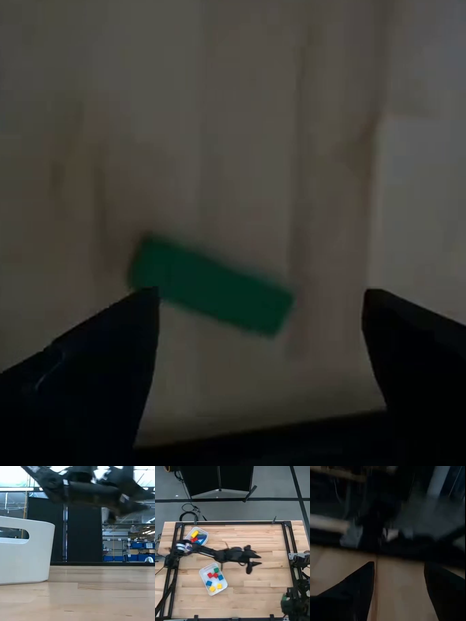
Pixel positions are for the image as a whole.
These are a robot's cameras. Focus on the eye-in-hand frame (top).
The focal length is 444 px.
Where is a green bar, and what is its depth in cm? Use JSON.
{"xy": [212, 288], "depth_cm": 20.7}
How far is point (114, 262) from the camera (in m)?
0.206
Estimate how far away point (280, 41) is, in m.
0.207
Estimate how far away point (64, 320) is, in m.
0.205
